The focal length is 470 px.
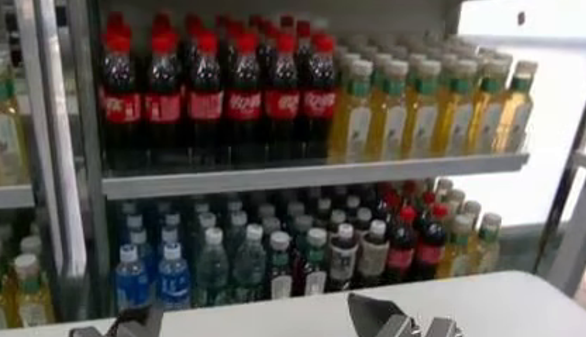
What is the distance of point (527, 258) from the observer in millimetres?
1914

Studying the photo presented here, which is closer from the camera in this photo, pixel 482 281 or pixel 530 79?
pixel 482 281

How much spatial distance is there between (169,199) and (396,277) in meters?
0.529

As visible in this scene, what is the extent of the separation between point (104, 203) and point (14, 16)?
1.052 feet

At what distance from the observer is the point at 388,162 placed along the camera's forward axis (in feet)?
3.084

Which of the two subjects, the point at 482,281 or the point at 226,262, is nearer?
the point at 482,281

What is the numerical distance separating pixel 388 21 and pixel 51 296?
3.343 ft

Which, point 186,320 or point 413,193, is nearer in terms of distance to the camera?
point 186,320

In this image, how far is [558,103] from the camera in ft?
6.311

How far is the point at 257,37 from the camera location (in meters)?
0.879

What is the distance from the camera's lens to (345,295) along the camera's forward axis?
1.383 ft

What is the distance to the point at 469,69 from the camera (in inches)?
37.57

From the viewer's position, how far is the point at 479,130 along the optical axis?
1006mm

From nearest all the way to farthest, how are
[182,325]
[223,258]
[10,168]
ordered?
[182,325] < [10,168] < [223,258]

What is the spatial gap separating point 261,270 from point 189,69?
41.2cm

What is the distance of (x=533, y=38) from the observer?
174.9cm

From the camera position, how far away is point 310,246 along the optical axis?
0.954 metres

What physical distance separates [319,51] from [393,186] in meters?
0.435

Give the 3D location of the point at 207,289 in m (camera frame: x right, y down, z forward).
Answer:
(-0.172, 0.244, 0.915)

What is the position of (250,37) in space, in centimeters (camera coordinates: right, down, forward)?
(-7.6, -22.4, 82.3)

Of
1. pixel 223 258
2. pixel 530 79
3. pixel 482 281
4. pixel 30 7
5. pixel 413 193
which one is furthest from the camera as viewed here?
pixel 413 193

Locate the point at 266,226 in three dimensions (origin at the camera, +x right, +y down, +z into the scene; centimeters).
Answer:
(-5.6, 12.2, 97.7)

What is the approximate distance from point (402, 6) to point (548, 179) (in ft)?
3.546
